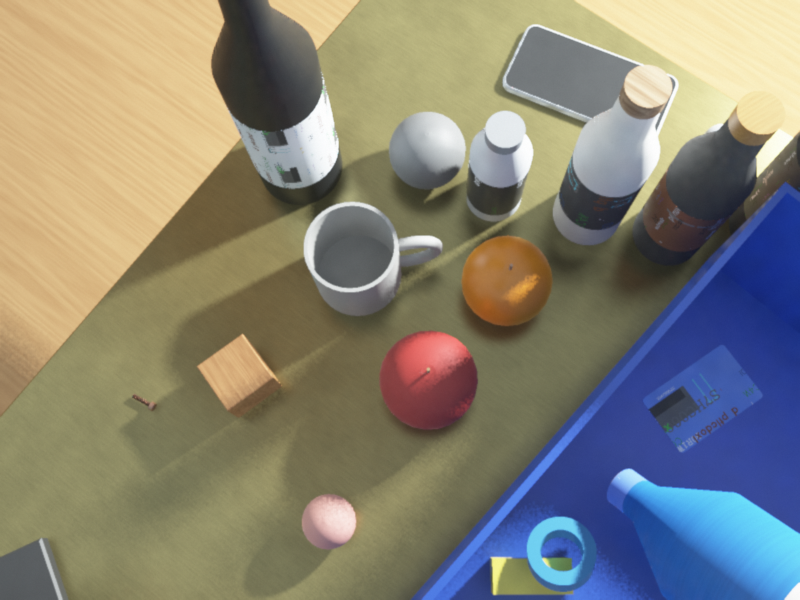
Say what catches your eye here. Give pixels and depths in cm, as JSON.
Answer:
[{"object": "block", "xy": [521, 576], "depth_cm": 68.1}]

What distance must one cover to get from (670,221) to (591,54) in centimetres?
21.2

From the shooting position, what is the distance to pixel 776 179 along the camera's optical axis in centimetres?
67.4

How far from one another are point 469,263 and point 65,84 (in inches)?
48.54

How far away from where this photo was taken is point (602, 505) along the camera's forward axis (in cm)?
72.1

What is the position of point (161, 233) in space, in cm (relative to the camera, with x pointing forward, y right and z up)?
(79.7, -21.4, 6.0)

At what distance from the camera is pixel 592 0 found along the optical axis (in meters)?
1.68

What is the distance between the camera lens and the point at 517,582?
68.0 cm

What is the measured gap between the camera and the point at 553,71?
816 millimetres

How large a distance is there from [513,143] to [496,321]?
0.487ft

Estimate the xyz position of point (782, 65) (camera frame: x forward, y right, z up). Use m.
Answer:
(1.637, 0.706, 0.433)

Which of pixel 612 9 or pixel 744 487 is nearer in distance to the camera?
pixel 744 487

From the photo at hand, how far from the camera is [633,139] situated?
60.6 centimetres

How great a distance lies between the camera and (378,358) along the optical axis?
29.98 inches

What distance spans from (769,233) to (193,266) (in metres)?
0.48

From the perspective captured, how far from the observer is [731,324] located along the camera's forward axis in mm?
756

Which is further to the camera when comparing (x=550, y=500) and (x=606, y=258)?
(x=606, y=258)

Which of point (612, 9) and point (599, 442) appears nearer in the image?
point (599, 442)
